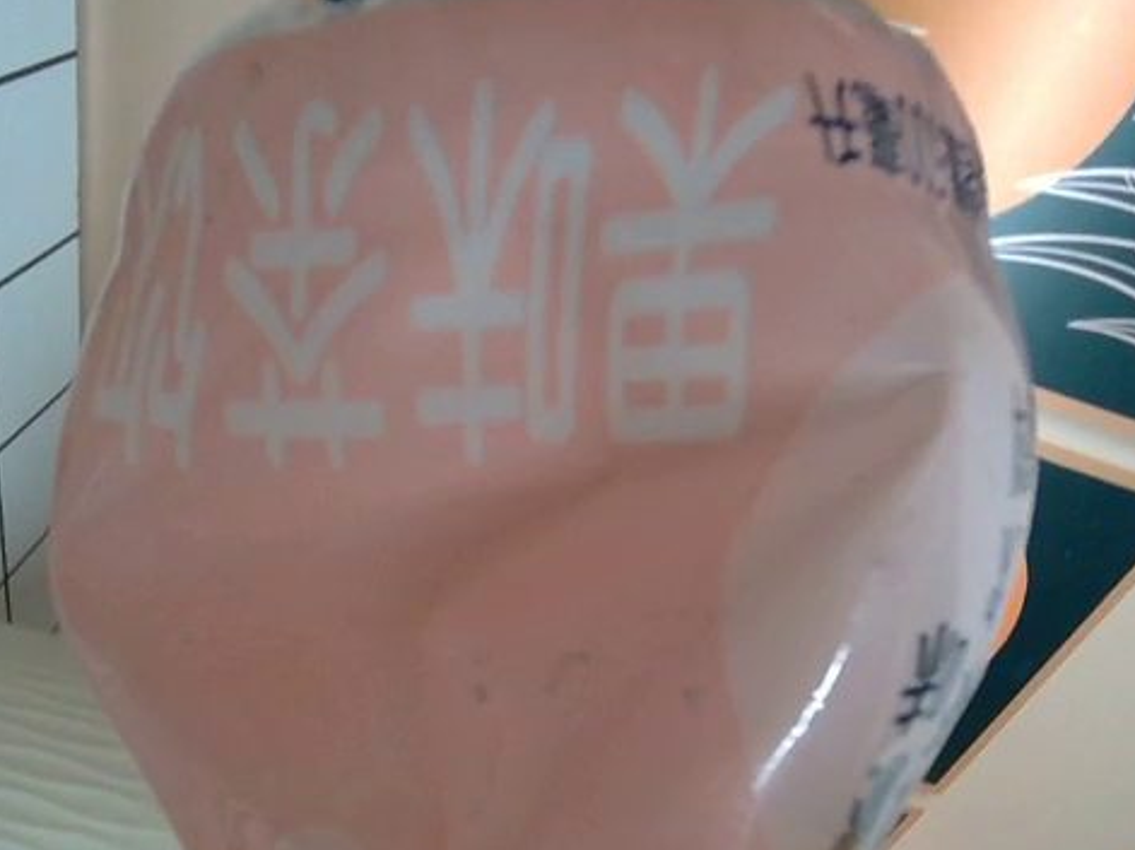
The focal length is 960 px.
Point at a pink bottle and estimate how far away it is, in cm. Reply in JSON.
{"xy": [548, 586], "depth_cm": 6.0}
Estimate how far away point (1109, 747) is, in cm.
75.9
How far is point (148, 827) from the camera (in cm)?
41.5
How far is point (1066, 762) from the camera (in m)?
0.774
